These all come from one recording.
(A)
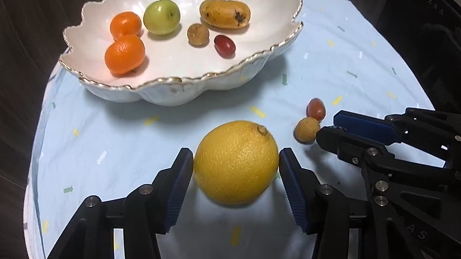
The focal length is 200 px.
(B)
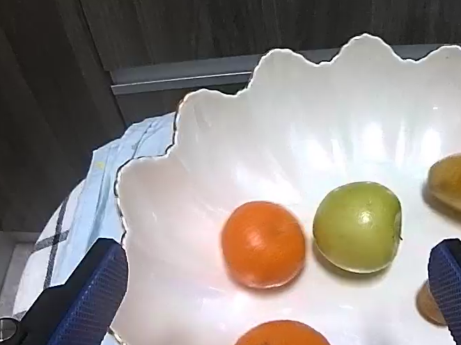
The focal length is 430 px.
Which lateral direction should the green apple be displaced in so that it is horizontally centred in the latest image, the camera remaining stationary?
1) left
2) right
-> 1
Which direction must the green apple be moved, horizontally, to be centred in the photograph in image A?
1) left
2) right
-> 2
